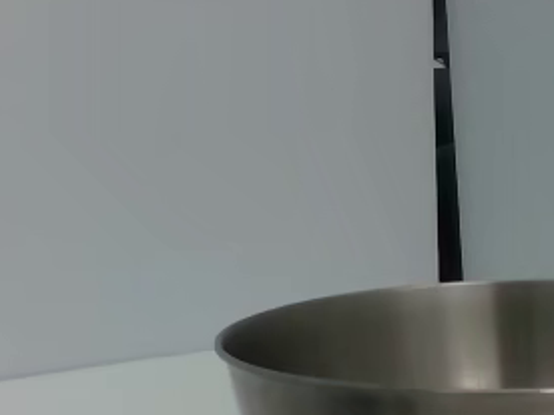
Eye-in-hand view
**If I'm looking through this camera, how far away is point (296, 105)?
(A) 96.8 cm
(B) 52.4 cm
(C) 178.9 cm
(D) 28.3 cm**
A

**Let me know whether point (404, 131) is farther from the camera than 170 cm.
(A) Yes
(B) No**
B

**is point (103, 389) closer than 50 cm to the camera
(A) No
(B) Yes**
A

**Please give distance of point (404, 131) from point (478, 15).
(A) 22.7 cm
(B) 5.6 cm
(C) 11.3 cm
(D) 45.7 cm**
C

